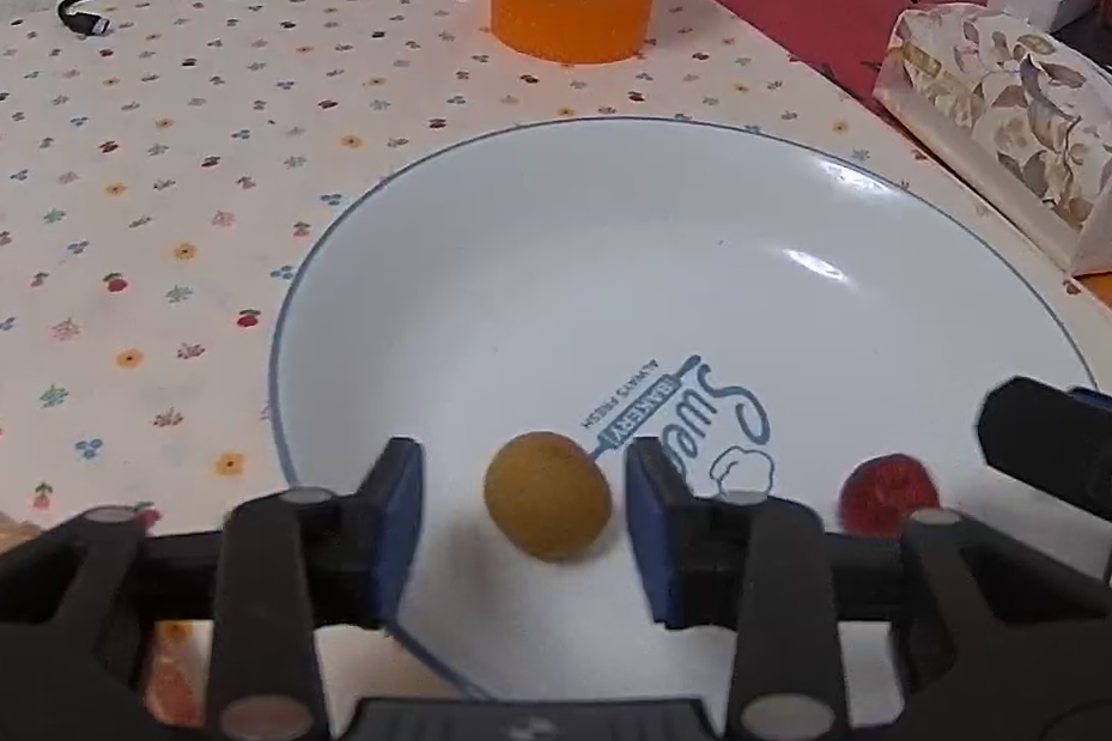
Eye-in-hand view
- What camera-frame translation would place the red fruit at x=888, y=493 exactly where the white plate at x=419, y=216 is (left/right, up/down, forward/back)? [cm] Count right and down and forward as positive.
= [-11.1, -6.5, +5.2]
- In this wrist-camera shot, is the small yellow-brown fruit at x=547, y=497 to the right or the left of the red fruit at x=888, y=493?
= left
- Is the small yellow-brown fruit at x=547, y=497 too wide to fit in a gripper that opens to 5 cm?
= No
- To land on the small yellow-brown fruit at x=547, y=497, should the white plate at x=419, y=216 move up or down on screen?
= down
